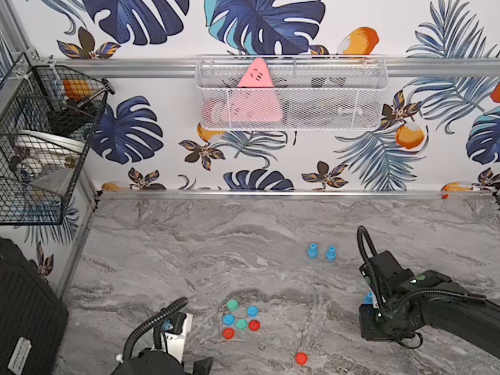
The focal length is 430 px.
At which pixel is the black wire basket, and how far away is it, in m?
(23, 163), 0.847 m
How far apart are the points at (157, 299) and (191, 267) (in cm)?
11.6
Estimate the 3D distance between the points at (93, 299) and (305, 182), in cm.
65.1
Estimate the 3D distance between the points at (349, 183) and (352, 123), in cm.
34.9
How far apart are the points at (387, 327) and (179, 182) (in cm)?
75.4
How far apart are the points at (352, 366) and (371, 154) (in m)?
0.57
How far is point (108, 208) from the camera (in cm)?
121.8
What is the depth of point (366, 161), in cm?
119.7
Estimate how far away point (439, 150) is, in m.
1.16
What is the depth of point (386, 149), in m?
1.16
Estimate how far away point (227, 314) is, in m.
1.00
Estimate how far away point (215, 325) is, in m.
0.98
